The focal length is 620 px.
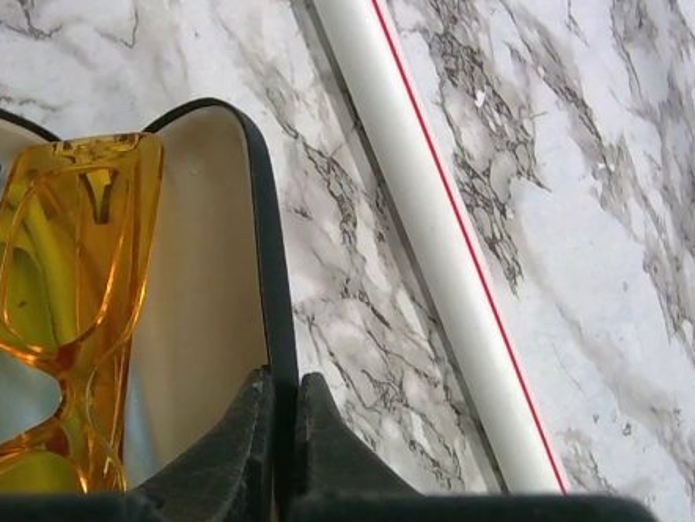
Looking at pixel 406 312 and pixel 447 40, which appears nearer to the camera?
pixel 406 312

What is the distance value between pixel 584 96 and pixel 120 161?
0.26 m

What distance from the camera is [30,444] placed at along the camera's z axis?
14.2 centimetres

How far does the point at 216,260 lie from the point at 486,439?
0.17 m

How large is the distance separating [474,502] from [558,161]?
31.0 cm

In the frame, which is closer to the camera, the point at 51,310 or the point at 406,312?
the point at 51,310

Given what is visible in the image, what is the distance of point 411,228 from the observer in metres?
0.25

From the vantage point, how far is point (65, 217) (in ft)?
0.52

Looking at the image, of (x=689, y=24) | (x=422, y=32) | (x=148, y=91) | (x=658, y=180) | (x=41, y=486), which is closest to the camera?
(x=41, y=486)

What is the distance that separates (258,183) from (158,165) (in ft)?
0.10

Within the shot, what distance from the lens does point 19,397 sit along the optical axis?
0.15 metres

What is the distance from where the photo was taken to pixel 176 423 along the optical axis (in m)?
0.15

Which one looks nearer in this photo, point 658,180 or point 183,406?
point 183,406

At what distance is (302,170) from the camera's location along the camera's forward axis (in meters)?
0.24

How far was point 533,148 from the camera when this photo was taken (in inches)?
12.22

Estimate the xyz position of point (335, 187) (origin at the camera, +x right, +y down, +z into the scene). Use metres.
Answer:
(-0.005, -0.029, 0.247)

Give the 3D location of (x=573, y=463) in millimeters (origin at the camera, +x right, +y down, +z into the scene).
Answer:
(110, 98, 297)

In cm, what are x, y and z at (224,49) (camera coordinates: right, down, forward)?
(-4.6, -7.8, 23.0)

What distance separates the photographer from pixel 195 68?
0.22 m

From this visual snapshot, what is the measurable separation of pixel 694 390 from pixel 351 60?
0.28 meters

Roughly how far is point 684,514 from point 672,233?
158mm

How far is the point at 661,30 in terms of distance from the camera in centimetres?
38.1

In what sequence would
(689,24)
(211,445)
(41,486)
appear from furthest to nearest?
(689,24)
(41,486)
(211,445)
